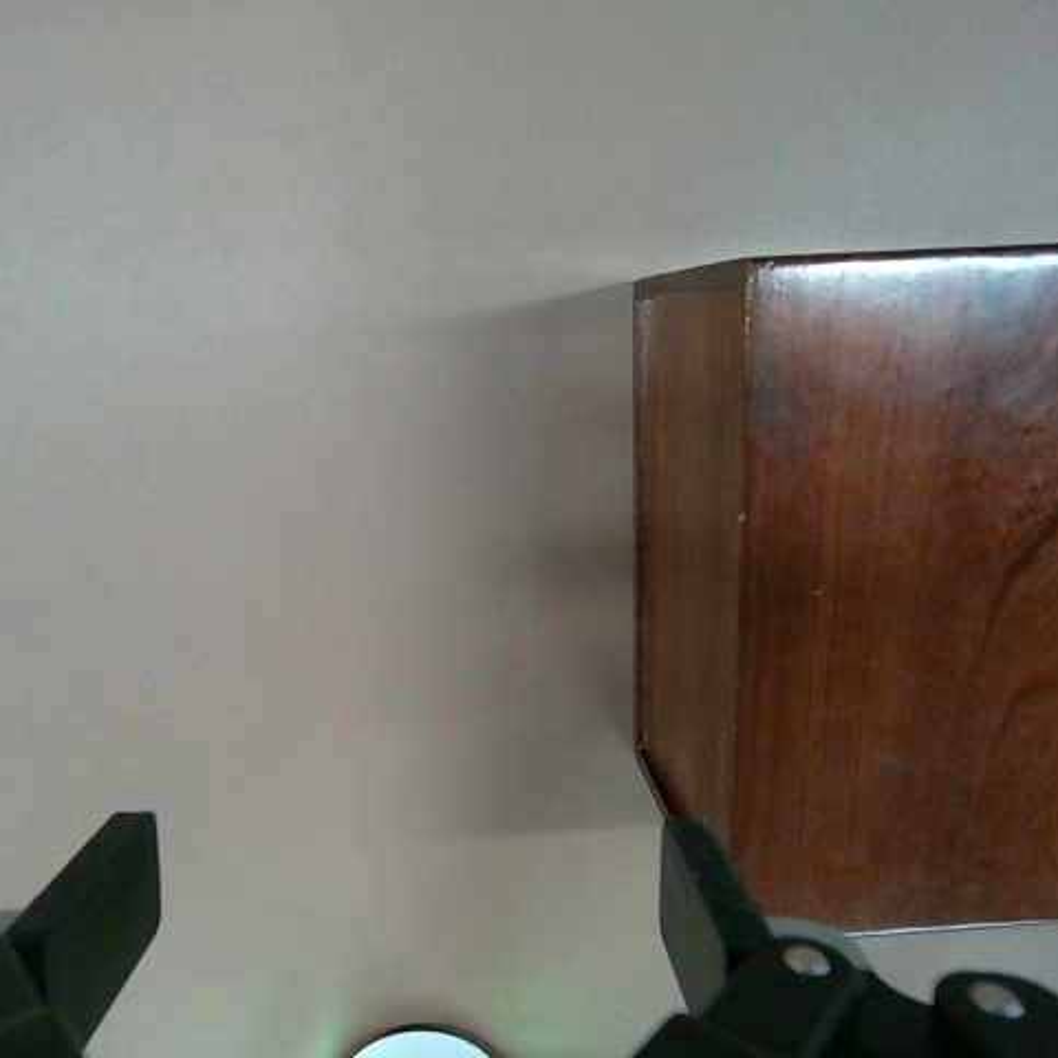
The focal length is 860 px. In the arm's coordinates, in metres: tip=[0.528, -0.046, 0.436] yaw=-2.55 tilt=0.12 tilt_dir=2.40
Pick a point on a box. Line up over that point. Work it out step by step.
Box: at (920, 574)
Where the gripper would land: (429, 496)
Error right in the picture ≈ 0.232 m
Error up in the picture ≈ -0.010 m
Picture right, in the arm's axes = (cos(yaw), sin(yaw)) = (cos(-2.55), sin(-2.55)) = (-0.830, -0.558)
Picture up, in the arm's axes = (-sin(yaw), cos(yaw)) = (0.558, -0.830)
Move = error right × picture right + error up × picture up = 0.232 × (-0.830, -0.558) + (-0.010) × (0.558, -0.830) = (-0.198, -0.121) m
Goal = tip + move = (0.528, -0.046) + (-0.198, -0.121) = (0.330, -0.167) m
Distance to move = √((-0.198)² + (-0.121)²) = 0.232 m
Lined up before moving (within 0.02 m)? 0.232 ≥ 0.02, so no
